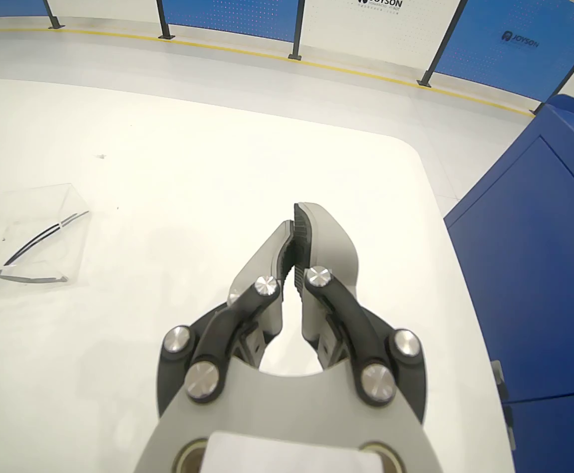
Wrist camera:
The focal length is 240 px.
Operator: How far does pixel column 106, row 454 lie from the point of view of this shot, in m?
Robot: around 0.146 meters
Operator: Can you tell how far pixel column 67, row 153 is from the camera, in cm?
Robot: around 29.5 centimeters
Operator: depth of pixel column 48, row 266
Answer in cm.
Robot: around 20.8 centimeters
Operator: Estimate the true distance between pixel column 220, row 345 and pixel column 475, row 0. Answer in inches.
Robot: around 127.6 inches
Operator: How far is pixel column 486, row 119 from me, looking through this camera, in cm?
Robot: around 221.2 centimeters
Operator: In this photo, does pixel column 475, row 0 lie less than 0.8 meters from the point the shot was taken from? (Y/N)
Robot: N
